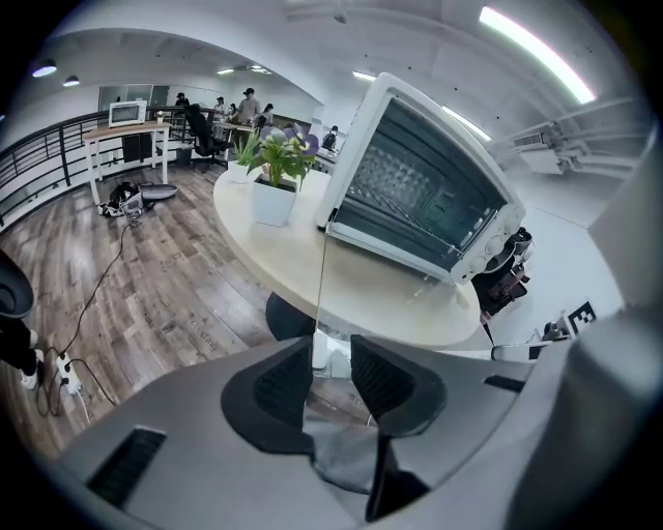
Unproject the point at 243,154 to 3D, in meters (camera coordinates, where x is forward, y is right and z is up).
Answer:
(0.298, -0.201, 0.250)

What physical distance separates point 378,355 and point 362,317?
0.110 metres

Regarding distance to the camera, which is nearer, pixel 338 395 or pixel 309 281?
pixel 309 281

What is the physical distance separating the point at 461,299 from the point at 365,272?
31.0cm

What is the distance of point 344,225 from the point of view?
0.274 meters

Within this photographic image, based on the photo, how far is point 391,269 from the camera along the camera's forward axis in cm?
29.1

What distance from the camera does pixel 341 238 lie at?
0.912ft

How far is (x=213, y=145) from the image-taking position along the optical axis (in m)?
1.765

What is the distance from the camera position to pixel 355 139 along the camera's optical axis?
0.177 metres

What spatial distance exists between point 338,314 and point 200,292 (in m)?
0.990

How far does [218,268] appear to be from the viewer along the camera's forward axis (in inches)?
36.64

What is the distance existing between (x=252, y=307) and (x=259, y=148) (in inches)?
34.78

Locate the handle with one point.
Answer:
[322, 355]

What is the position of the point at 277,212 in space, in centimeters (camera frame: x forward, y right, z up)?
(23.0, -8.2, 7.6)

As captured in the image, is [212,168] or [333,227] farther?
[212,168]

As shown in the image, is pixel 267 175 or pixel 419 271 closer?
pixel 267 175

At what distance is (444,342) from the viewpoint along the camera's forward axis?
0.196 metres

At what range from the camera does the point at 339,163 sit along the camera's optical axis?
201 millimetres
